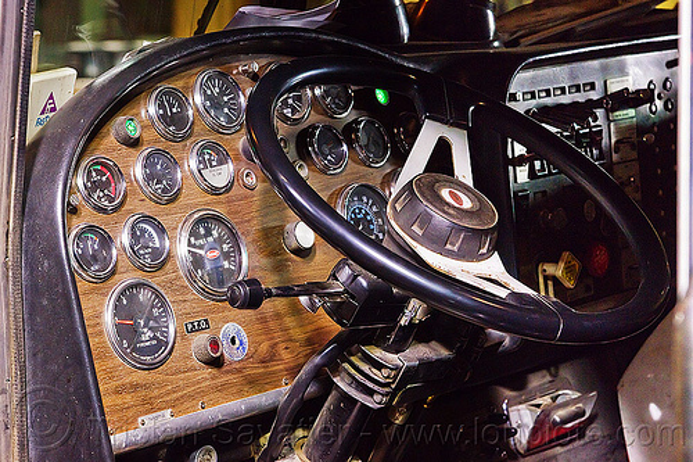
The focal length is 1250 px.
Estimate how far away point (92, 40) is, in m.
1.81
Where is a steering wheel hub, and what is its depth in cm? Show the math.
Location: (445, 217)
Edges: (392, 197), (495, 237)
Apparent size = sqrt((495 - 392)^2 + (237 - 197)^2) = 110 px
Actual size: about 11.7 cm
Depth = focal length * actual size / apparent size = 1250 * 11.7 / 110 = 133.0 cm
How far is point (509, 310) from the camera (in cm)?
125.0
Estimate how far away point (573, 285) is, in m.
1.84
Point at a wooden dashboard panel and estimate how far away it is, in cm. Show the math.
Location: (266, 262)
Edges: (180, 415), (258, 57)
Apparent size = sqrt((258 - 180)^2 + (415 - 57)^2) = 366 px
Actual size: about 44.1 cm
Depth = focal length * actual size / apparent size = 1250 * 44.1 / 366 = 150.6 cm
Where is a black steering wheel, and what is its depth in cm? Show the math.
Location: (424, 278)
Edges: (254, 90), (657, 311)
Apparent size = sqrt((657 - 254)^2 + (311 - 90)^2) = 460 px
Actual size: about 49.4 cm
Depth = focal length * actual size / apparent size = 1250 * 49.4 / 460 = 134.2 cm
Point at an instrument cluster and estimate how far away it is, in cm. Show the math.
Location: (215, 176)
Edges: (76, 274), (398, 96)
Apparent size = sqrt((398 - 76)^2 + (274 - 96)^2) = 368 px
Actual size: about 44.8 cm
Depth = focal length * actual size / apparent size = 1250 * 44.8 / 368 = 152.2 cm
